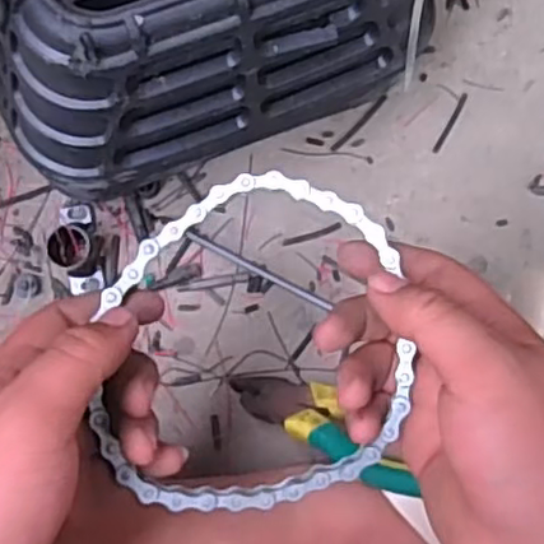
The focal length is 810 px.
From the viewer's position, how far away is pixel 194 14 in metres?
0.362

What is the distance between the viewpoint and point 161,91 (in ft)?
1.316

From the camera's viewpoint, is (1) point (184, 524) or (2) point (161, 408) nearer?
(1) point (184, 524)

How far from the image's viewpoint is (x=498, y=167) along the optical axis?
0.580m

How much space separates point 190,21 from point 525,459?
0.766ft

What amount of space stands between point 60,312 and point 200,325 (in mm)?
227

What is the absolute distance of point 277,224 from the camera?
568mm

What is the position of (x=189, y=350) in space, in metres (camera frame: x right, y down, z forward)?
(-0.056, 0.053, 0.561)

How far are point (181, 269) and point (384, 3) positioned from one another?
237 millimetres

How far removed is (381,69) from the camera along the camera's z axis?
1.539ft

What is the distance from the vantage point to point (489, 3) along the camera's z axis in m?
0.585

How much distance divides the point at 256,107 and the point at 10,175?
8.25 inches

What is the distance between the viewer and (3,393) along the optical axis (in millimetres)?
283

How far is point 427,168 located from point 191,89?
0.743 ft

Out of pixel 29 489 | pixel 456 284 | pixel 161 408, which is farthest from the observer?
pixel 161 408

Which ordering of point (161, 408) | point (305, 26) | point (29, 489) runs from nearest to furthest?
point (29, 489)
point (305, 26)
point (161, 408)

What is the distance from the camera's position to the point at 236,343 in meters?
0.563

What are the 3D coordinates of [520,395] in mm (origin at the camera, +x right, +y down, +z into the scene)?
(85, 42, 279)

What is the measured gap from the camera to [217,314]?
1.851 feet

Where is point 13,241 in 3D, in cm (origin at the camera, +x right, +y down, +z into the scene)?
(-17.6, -2.2, 55.9)

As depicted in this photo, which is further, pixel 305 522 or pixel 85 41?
pixel 305 522

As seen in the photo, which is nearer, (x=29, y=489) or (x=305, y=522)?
(x=29, y=489)

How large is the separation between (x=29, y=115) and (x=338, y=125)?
23.2cm
